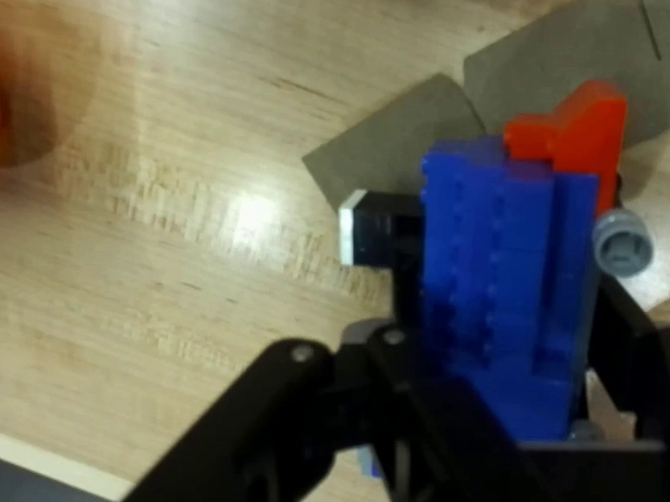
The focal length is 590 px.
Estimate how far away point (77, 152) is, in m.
0.21
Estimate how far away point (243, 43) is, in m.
0.18
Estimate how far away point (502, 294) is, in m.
0.13
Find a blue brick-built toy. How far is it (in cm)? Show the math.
Position in the image: (508, 280)
Endpoints: (421, 287), (595, 289)
Size in pixels = sqrt((595 - 421)^2 + (289 - 287)^2) = 174 px
Real size: about 4.0 cm
Depth = focal length * real size / size in pixels = 590 * 4.0 / 174 = 13.6 cm
